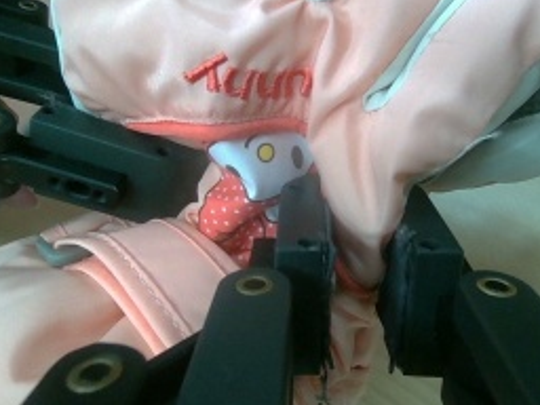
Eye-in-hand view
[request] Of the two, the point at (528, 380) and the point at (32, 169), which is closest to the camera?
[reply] The point at (528, 380)
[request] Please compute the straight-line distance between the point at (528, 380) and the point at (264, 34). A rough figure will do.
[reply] About 7cm
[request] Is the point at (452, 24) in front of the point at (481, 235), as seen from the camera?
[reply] Yes
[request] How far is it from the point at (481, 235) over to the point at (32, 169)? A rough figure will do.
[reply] About 18cm
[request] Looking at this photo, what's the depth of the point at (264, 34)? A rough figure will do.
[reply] About 8cm
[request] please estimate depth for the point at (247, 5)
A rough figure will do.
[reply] About 8cm
